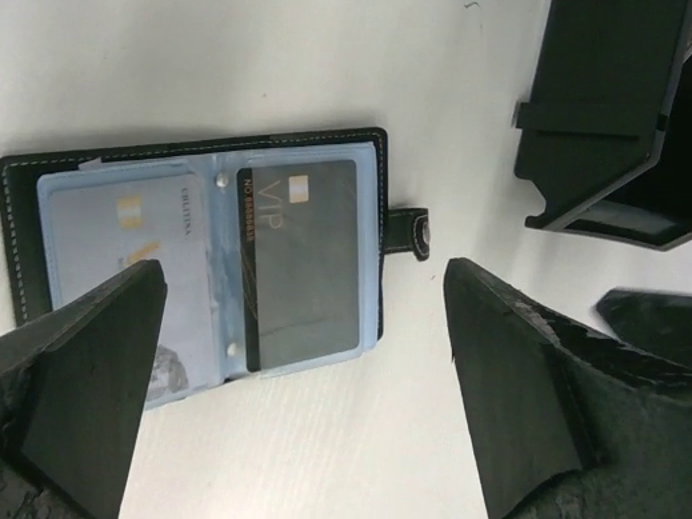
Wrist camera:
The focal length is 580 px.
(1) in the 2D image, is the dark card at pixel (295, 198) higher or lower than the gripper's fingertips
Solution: In the 2D image, the dark card at pixel (295, 198) appears higher than the gripper's fingertips.
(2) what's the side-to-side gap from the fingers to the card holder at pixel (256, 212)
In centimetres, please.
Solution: The horizontal offset in the image from the tool tip to the card holder at pixel (256, 212) is 1.9 centimetres to the left.
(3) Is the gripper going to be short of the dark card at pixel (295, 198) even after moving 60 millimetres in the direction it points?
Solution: yes
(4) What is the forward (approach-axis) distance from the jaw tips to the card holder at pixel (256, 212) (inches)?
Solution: Along the gripper's pointing direction, the card holder at pixel (256, 212) lies ahead of the fingertips by 2.4 inches.
